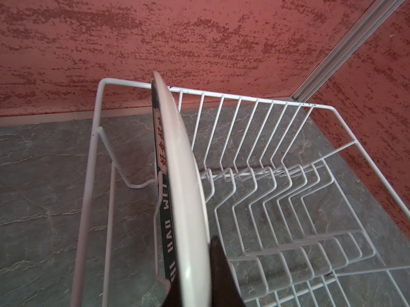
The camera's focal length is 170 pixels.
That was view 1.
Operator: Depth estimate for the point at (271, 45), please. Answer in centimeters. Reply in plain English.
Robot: Roughly 33.4 cm from the viewpoint.
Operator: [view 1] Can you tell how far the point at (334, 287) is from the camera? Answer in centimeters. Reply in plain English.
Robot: The depth is 25.4 cm.
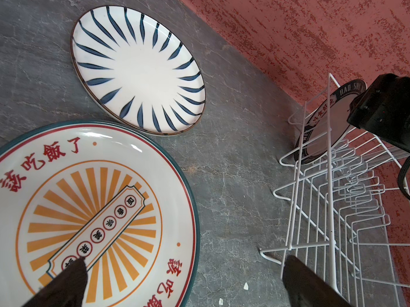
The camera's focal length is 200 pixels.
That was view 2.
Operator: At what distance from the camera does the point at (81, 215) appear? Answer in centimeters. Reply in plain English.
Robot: That's 17.3 cm.
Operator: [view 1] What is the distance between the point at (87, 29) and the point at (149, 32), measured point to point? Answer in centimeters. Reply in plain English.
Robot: It comes to 6.9 cm.
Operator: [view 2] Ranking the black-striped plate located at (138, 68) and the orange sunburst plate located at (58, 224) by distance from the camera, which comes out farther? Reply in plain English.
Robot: The black-striped plate, it's more distant.
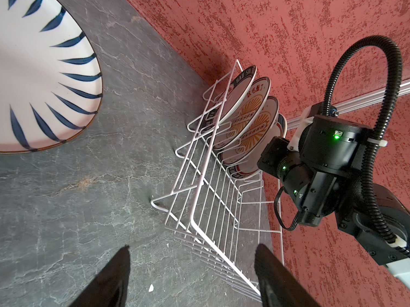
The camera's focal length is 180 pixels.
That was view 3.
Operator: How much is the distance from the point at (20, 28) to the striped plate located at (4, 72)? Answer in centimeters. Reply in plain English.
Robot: It's about 5.8 cm.
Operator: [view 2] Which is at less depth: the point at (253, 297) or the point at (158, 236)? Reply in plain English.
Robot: The point at (158, 236).
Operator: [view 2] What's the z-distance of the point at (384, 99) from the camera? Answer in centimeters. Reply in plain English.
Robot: About 26.2 cm.
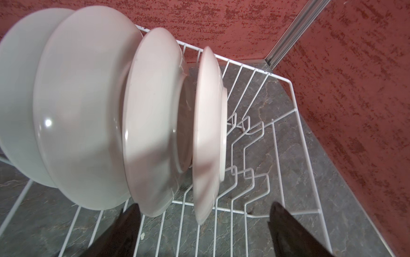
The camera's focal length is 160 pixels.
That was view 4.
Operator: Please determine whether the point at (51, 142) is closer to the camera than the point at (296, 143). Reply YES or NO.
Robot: YES.
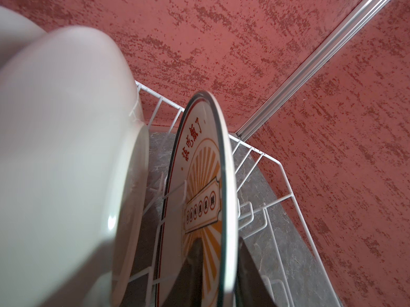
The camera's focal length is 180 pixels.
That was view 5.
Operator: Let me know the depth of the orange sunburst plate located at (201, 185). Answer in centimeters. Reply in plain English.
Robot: I'd estimate 11.5 cm.
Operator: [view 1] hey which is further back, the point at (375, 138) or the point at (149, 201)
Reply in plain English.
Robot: The point at (375, 138) lies farther out.
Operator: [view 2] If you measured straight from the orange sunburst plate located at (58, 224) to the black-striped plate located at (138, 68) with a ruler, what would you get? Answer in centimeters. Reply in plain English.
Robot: Roughly 21.5 cm in a straight line.
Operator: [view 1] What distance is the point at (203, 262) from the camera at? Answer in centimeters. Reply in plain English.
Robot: 6.3 cm from the camera.
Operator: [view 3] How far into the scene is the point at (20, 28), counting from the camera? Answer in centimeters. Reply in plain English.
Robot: The point at (20, 28) sits about 19.1 cm away.
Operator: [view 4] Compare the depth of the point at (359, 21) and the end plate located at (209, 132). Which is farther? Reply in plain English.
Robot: The point at (359, 21), by depth.
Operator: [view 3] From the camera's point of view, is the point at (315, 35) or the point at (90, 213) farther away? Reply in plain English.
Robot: the point at (315, 35)
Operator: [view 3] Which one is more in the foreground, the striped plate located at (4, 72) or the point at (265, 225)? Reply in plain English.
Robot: The striped plate located at (4, 72), it seems.
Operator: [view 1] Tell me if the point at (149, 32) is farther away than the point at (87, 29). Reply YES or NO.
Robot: YES.
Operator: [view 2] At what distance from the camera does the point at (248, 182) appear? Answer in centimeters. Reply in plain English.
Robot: Depth: 35.9 cm.
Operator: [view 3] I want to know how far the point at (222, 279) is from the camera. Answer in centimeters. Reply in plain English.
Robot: I'd estimate 41.3 cm.
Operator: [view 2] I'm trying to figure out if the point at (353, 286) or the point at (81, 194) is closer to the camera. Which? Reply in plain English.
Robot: The closer one is the point at (81, 194).
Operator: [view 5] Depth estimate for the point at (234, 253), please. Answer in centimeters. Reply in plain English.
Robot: Maybe 6.6 cm.
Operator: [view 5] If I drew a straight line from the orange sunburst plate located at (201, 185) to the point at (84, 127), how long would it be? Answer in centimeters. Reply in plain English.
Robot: Estimated: 7.1 cm.
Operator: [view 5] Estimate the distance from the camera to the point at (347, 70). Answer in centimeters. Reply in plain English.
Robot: Depth: 41.3 cm.
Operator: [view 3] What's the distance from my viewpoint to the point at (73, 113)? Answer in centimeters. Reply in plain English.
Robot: Depth: 21.7 cm.
